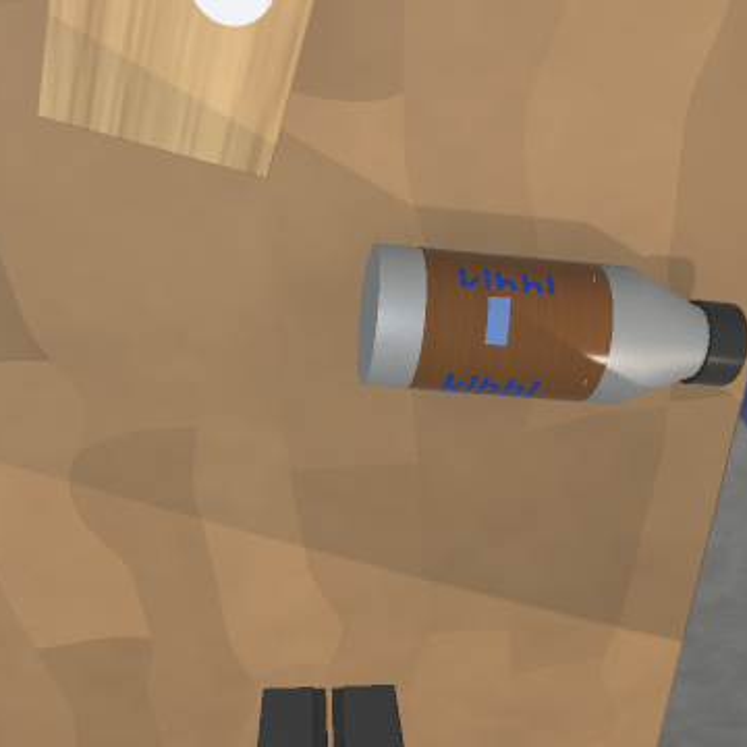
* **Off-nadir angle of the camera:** 34°
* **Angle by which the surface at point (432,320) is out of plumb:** 62°
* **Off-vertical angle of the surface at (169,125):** 90°
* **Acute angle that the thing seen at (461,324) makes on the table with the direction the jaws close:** 7°
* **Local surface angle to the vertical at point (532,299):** 39°
